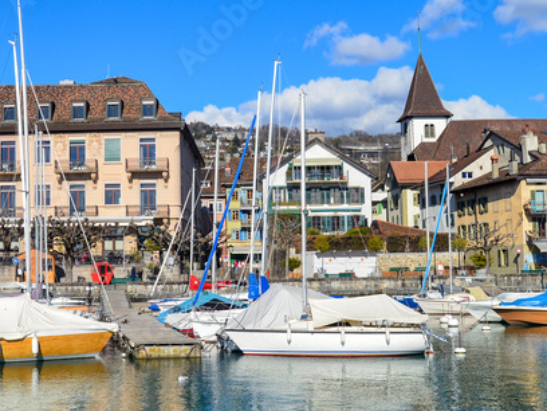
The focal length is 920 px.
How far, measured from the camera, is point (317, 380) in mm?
32236

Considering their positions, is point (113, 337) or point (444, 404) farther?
point (113, 337)

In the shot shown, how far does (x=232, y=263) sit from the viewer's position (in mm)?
75763

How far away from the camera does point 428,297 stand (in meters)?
60.5

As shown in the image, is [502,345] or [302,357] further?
[502,345]

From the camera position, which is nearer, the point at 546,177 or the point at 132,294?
the point at 132,294

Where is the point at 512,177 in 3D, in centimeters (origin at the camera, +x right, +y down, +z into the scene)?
(1989, -236, 8043)

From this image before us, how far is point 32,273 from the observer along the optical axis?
52329 mm

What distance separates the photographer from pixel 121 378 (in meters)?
32.1

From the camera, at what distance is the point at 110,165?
244 ft

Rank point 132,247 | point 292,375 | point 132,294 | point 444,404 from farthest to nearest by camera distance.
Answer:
point 132,247 → point 132,294 → point 292,375 → point 444,404

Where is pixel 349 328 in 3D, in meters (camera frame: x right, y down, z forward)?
(2.97, 4.93, 37.90)

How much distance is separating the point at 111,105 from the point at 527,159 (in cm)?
3609

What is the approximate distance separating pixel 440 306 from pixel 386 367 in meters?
23.6

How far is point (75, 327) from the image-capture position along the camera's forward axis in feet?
116

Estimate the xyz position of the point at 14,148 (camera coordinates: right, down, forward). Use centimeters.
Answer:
(-2169, -474, 7508)

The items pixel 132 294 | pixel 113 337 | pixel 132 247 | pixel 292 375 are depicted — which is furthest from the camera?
pixel 132 247

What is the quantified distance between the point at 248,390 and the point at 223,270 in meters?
44.7

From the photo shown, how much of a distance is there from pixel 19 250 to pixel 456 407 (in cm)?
5226

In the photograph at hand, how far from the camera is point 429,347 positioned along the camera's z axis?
3957 centimetres

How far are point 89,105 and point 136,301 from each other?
21684mm

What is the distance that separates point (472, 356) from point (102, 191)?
1639 inches

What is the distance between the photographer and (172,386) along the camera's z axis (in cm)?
3019
